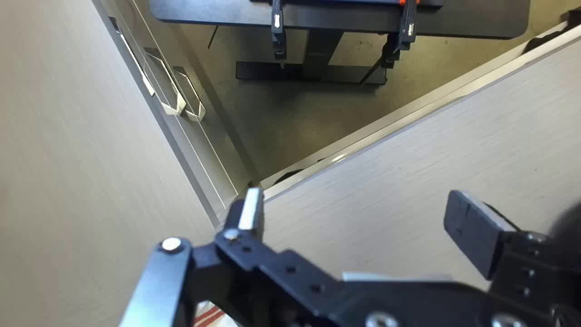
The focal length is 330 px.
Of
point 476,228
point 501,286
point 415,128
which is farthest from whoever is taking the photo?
point 415,128

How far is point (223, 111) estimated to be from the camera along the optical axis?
154.3cm

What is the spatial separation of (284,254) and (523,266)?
0.221 ft

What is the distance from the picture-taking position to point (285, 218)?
536 mm

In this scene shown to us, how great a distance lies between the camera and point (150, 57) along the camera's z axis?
2.488 feet

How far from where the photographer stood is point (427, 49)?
151.1cm

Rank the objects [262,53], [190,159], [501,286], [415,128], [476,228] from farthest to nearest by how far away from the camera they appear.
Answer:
[262,53] > [190,159] > [415,128] > [476,228] > [501,286]

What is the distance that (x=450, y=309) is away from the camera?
0.086m

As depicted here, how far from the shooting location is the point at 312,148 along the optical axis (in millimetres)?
1550

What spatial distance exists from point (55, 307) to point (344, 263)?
487 mm

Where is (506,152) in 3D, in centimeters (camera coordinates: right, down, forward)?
(33.5, -1.9, 52.0)

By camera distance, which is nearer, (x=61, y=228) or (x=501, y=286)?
(x=501, y=286)

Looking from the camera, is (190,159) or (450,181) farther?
(190,159)

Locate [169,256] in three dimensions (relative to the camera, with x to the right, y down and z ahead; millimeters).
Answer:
(-37, 28, 101)

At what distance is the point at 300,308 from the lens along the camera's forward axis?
8.1 centimetres

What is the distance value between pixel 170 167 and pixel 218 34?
1.165 meters

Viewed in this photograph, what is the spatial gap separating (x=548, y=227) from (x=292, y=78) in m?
1.172

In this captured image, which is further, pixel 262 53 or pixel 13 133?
pixel 262 53

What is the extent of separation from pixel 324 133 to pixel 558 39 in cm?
105.9

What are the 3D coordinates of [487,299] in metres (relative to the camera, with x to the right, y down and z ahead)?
(0.048, 0.033, 0.082)

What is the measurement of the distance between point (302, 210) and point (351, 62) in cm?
116.6

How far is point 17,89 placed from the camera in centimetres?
53.3

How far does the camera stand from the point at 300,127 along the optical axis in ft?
5.069
